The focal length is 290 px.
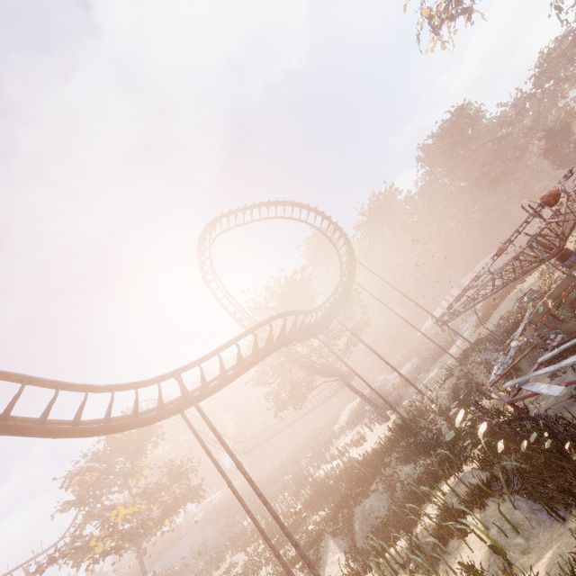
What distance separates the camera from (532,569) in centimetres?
525

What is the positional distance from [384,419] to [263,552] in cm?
1502

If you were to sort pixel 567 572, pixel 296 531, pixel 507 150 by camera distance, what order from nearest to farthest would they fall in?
pixel 567 572 < pixel 296 531 < pixel 507 150

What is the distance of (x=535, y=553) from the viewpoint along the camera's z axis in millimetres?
6195

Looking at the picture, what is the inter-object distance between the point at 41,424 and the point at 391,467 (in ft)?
54.0

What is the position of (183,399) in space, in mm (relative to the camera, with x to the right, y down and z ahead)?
(-4056, 4300, 11141)

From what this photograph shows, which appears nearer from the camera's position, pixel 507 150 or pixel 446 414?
pixel 446 414

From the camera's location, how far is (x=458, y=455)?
1241 cm

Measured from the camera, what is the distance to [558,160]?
41375 millimetres

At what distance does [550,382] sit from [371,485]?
435 inches

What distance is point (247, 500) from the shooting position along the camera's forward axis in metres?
37.8

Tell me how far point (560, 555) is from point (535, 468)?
9.99 feet

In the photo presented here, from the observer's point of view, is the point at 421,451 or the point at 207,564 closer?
the point at 421,451

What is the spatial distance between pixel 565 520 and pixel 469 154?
69.3 m

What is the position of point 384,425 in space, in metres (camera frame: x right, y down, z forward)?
(9.55, 13.54, 28.42)

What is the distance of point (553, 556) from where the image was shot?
5457 millimetres

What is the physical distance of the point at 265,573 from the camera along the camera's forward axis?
18.7m

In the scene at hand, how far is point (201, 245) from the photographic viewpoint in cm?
2503

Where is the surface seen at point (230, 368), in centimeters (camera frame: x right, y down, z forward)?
(-270, 381, 1362)

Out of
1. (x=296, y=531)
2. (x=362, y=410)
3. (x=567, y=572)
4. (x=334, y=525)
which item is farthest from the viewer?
(x=362, y=410)

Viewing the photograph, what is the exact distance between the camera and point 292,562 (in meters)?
15.8

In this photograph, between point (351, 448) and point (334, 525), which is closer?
point (334, 525)

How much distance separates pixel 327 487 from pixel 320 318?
50.9 ft
